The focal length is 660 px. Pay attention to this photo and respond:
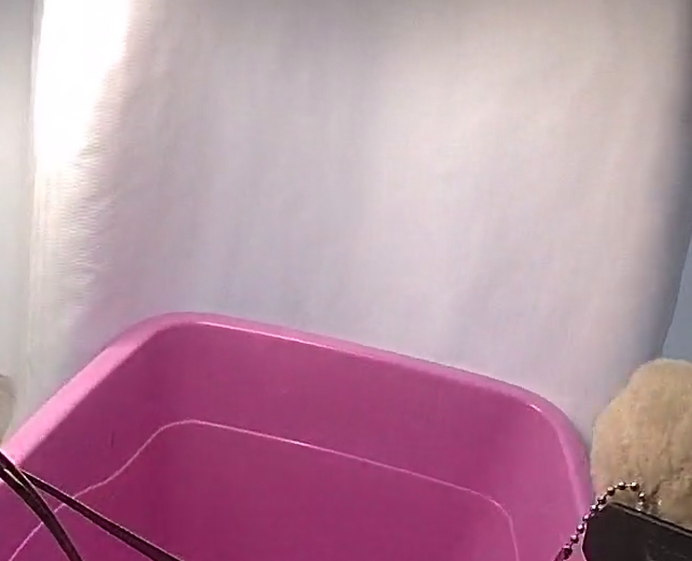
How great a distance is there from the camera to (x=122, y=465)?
327mm

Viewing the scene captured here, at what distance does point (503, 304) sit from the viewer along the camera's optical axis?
35.5 cm

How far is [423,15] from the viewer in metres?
0.338

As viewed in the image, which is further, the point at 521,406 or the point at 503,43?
the point at 521,406

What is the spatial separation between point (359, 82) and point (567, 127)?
0.117 m

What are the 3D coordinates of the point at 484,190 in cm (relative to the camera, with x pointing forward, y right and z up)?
(34.3, 7.4, 4.9)

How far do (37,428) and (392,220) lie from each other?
22.3 centimetres

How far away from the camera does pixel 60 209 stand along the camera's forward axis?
28.8cm

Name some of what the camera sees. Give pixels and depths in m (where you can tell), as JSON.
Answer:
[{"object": "thin dark hair clip", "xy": [70, 548]}, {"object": "pink plastic tub", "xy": [378, 392], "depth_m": 0.366}]

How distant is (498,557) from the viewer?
0.344m

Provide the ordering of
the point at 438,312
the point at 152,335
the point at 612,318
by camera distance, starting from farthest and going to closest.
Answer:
1. the point at 438,312
2. the point at 152,335
3. the point at 612,318

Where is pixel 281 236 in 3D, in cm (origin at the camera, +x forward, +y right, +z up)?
(38.5, -3.7, 2.5)

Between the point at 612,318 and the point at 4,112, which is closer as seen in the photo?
the point at 612,318

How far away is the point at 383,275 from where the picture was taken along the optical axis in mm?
388

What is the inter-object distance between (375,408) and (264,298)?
93 mm

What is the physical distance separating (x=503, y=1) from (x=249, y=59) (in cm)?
13.6

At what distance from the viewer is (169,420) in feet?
1.217

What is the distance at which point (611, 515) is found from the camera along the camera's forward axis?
0.441 ft
